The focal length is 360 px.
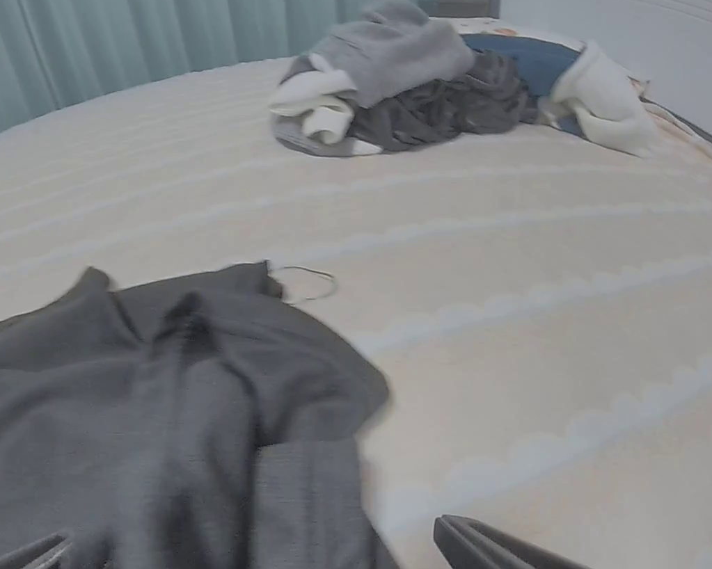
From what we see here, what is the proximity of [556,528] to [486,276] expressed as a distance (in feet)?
0.446

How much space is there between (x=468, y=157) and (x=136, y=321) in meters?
0.328

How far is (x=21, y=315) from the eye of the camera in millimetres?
161

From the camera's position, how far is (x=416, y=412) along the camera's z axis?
141mm

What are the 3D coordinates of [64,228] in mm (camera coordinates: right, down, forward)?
(-251, -61, 254)

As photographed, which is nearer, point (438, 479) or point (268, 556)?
point (268, 556)

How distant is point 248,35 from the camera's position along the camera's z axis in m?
1.261

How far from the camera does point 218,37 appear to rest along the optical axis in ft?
4.035

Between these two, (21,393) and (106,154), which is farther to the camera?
(106,154)

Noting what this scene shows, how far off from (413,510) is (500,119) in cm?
43.2

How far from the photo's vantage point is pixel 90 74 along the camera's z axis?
3.702ft

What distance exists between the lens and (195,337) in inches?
5.42

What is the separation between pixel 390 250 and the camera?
0.226m

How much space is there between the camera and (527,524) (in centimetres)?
10.8

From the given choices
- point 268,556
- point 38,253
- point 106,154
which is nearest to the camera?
point 268,556

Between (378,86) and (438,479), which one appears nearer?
(438,479)

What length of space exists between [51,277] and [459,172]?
0.342 meters

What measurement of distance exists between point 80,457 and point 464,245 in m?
0.234

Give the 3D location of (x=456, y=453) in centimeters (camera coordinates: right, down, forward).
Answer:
(4.0, 6.2, 12.8)

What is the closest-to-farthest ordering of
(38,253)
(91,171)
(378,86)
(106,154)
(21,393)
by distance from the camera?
(21,393) → (38,253) → (378,86) → (91,171) → (106,154)

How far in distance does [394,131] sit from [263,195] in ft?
0.478

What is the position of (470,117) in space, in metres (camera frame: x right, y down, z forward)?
(0.133, -0.188, 0.404)

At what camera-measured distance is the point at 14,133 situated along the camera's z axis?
75.6 centimetres
